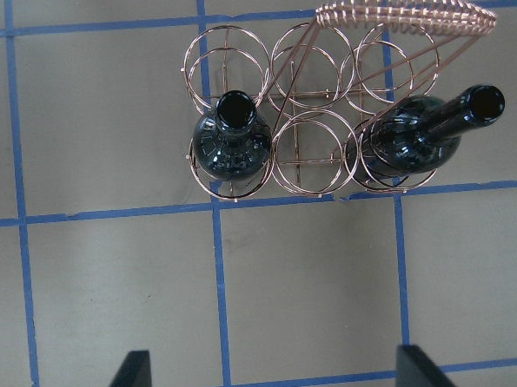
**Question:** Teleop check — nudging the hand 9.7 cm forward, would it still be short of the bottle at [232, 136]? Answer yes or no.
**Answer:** yes

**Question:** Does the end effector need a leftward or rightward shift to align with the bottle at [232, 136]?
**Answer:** left

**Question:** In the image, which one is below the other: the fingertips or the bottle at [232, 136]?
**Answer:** the fingertips

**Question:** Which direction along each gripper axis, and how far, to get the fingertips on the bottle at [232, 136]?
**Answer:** left 1.8 cm, then up 9.7 cm, then forward 12.2 cm

